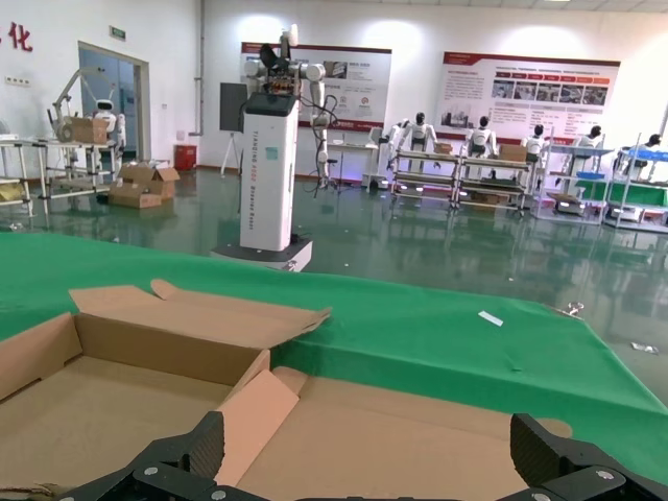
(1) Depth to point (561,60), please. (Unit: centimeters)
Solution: 578.2
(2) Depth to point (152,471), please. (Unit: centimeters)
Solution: 10.5
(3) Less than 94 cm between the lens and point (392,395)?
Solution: Yes
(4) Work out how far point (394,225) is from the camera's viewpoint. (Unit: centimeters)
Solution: 463.8
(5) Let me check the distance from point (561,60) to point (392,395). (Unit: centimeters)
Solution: 683.4
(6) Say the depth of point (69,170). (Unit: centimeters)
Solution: 489.5
